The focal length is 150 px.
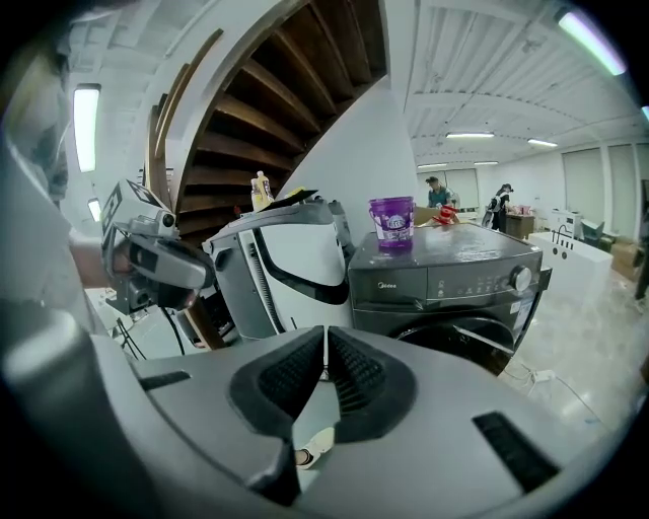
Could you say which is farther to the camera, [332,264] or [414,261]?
[332,264]

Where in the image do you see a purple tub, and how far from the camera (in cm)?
(392, 221), 51.4 cm

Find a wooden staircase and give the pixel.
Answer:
(273, 110)

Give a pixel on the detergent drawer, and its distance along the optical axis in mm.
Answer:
(385, 288), 405 mm

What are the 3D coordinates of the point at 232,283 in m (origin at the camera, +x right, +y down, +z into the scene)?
(-0.482, 0.139, 0.700)

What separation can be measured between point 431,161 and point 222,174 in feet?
20.850

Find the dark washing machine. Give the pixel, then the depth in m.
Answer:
(457,303), 0.328 m

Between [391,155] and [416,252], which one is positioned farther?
[391,155]

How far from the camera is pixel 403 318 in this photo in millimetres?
404

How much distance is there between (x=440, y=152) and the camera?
150.32 inches

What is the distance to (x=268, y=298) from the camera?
678mm

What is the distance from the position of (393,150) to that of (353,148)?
0.477 m

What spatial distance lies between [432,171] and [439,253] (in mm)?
6642

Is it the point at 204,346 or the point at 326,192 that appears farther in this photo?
the point at 326,192

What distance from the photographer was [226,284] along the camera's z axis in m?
0.714

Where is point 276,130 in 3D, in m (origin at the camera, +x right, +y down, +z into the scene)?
(-0.467, -1.156, 1.127)

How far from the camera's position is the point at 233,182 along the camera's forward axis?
4.134 ft

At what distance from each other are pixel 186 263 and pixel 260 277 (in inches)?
22.65

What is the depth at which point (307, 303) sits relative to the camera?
2.220 ft

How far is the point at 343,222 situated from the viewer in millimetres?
1486

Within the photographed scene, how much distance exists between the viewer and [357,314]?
0.472m
